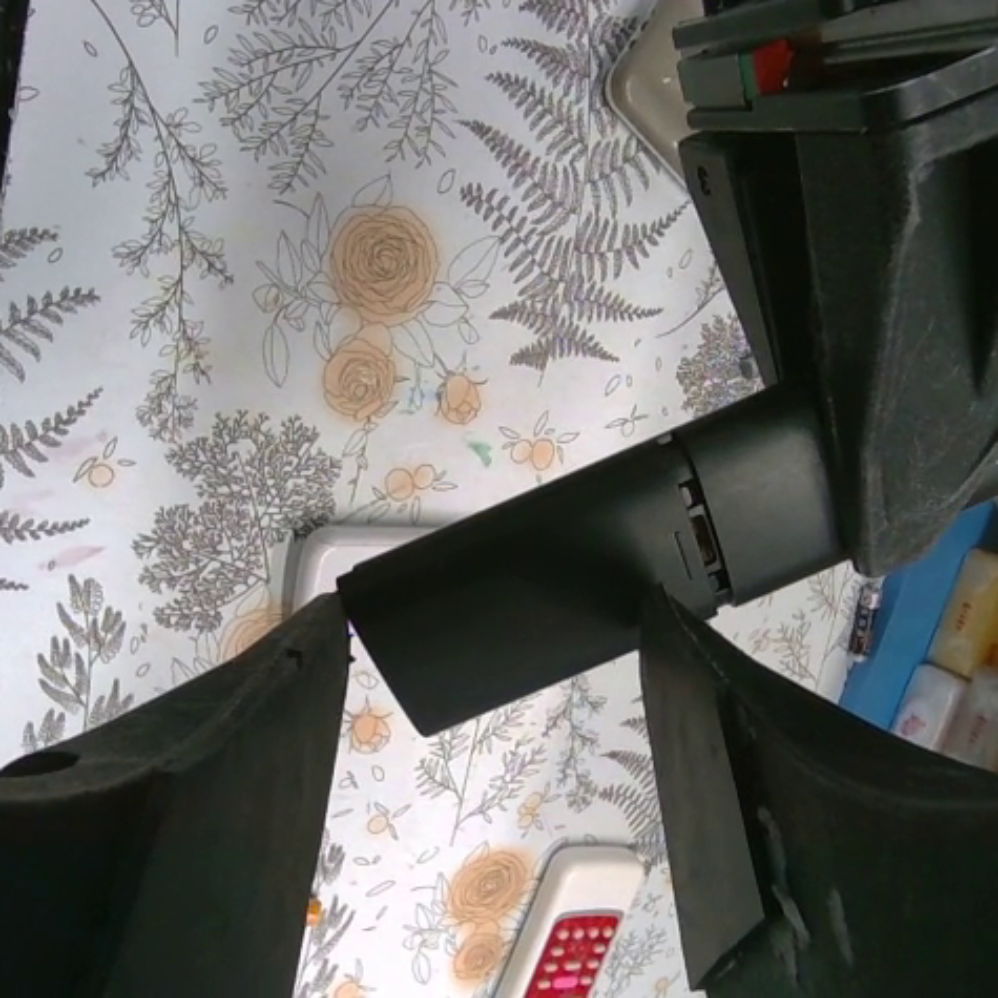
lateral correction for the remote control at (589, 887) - Right
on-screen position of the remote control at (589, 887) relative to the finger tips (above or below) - Below
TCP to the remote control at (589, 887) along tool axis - 3.3 cm
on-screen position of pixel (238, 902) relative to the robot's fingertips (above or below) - Below
